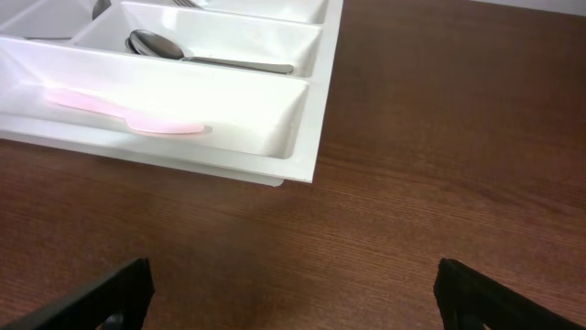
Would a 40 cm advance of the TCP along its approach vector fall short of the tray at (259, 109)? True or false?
False.
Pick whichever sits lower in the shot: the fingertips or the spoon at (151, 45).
In the shot, the fingertips appear lower than the spoon at (151, 45).
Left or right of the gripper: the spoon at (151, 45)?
Left, as far as I can tell.
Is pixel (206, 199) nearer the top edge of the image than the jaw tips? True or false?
True.
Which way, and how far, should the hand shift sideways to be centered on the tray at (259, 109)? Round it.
3 cm to the left.
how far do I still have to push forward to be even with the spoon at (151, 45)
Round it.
28 cm in the pointing direction.
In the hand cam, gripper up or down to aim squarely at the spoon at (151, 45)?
I'd say up.
